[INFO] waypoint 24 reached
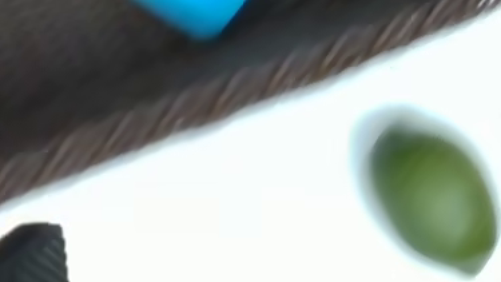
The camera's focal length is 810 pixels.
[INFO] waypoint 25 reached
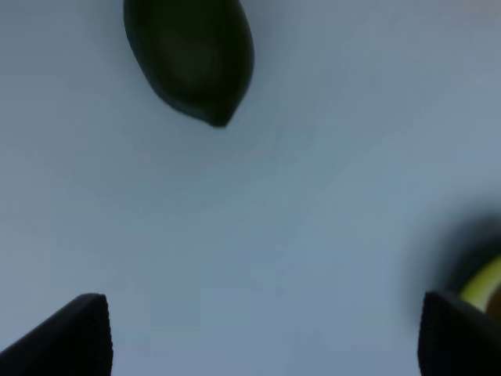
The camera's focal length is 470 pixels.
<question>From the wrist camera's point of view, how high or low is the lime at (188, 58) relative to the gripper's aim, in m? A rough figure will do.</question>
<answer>0.05 metres up</answer>
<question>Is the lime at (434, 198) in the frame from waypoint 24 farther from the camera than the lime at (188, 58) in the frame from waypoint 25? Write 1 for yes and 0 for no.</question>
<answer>1</answer>
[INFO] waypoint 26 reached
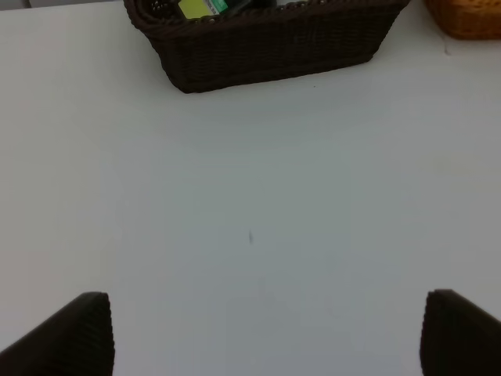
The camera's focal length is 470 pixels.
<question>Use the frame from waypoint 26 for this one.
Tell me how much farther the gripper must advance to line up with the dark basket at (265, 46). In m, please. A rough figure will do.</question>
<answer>approx. 0.41 metres</answer>
